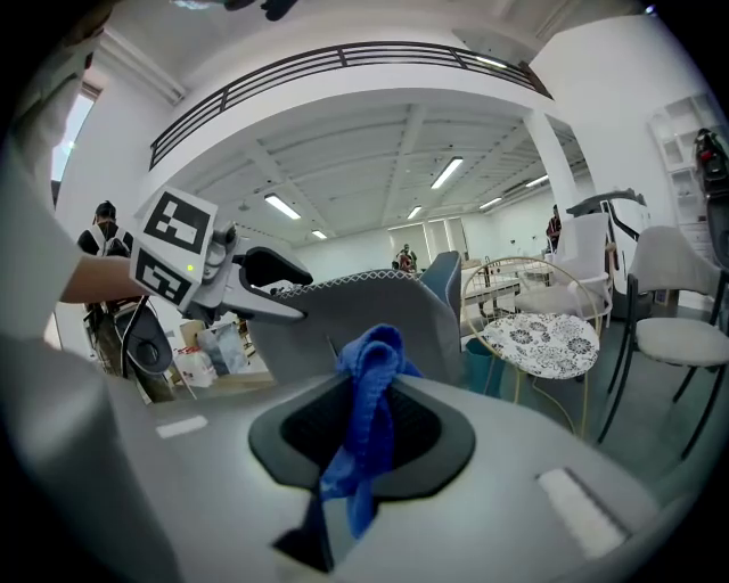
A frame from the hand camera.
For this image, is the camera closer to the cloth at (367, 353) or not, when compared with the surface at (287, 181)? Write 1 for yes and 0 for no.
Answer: 1
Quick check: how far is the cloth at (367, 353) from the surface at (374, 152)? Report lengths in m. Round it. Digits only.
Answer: 3.03
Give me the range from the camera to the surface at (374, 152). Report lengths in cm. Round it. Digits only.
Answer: 226
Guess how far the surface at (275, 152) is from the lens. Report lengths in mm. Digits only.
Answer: 1718
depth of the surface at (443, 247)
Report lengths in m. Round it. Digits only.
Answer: 5.30
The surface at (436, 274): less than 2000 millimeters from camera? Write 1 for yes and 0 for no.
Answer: 1
